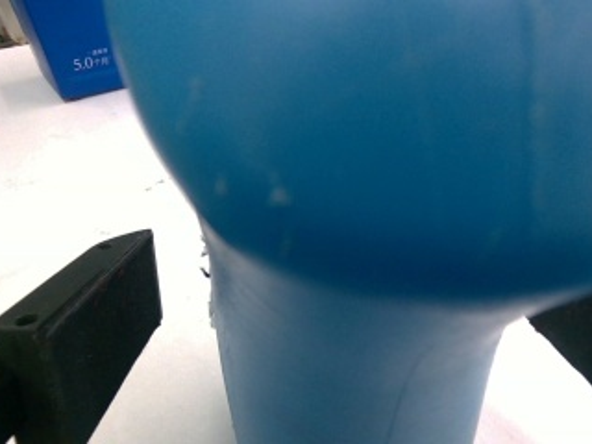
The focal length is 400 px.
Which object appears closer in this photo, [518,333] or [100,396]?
[100,396]

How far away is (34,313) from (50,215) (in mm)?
226

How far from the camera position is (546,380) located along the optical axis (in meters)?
0.164

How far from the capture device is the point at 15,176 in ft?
0.952

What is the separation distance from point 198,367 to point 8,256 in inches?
5.44

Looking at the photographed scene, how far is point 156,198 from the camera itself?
10.49 inches

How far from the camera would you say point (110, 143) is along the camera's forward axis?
1.068 ft

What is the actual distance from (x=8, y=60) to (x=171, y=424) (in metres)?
0.537

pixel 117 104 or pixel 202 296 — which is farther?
pixel 117 104

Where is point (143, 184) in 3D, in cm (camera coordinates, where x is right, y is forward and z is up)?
(-10.5, 28.0, 2.6)

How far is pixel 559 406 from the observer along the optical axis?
0.512ft

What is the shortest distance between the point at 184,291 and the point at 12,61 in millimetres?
469

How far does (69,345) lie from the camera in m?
0.063

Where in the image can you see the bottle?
(396, 185)

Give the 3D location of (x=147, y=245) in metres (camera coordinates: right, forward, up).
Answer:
(-0.032, 0.088, -0.005)

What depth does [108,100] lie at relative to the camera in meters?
0.390

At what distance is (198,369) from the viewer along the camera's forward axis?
17.3 cm

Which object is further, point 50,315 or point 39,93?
point 39,93
